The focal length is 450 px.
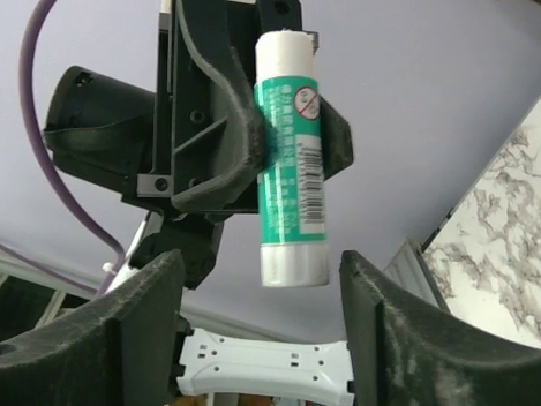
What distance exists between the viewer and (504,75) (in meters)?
0.630

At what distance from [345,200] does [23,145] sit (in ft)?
1.649

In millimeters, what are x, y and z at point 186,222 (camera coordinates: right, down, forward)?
(-58, 13, 313)

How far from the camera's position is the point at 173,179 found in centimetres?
19.0

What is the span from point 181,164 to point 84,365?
4.85 inches

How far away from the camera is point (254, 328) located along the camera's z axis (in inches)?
34.08

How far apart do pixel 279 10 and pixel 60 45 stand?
1.650 ft

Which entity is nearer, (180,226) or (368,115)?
(180,226)

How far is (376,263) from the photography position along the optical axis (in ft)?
2.631

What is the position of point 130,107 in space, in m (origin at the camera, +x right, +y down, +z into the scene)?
(-0.084, -0.057, 0.273)

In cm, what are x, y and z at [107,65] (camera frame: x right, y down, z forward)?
(-22.2, -18.9, 61.8)

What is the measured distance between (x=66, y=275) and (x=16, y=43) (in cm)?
38.9

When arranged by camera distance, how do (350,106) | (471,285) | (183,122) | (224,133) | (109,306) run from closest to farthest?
(109,306), (224,133), (183,122), (471,285), (350,106)

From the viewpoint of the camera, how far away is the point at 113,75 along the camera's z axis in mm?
625

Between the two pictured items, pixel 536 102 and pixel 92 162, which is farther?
pixel 536 102

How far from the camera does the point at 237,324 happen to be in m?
0.854

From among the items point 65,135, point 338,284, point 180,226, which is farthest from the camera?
point 338,284

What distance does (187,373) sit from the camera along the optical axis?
1.529 ft

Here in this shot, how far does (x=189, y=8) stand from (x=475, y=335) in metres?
0.170

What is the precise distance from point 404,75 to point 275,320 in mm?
499

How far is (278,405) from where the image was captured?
1002 mm

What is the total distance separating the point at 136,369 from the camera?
100mm
